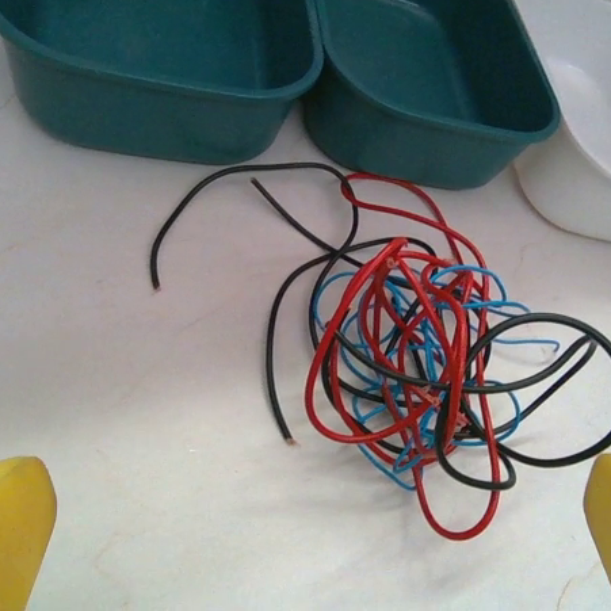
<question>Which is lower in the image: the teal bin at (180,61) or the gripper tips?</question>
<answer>The gripper tips.</answer>
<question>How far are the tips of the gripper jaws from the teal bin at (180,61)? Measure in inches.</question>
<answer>12.4 inches.</answer>
